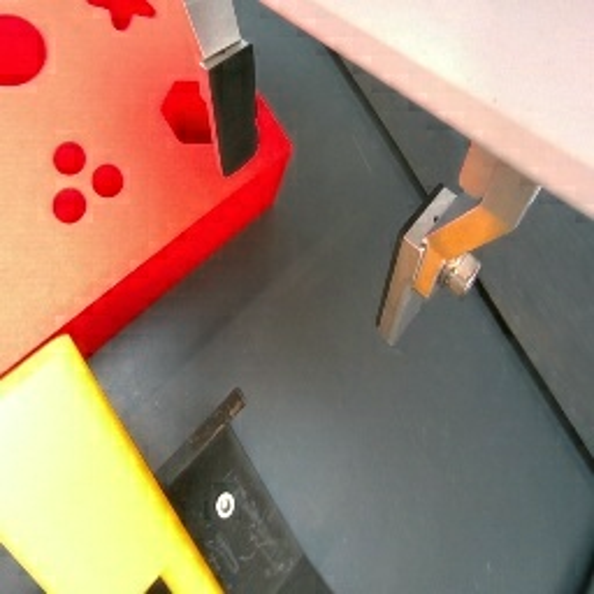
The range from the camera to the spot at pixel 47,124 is 7.1 in.
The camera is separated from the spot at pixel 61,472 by 4.4 in.
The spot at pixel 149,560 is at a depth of 5.3 in.
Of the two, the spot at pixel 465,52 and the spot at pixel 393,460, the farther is the spot at pixel 393,460.
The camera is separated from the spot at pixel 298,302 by 9.8 in.
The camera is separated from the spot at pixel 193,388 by 8.5 in.
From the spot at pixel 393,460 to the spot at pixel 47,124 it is 9.8 in.
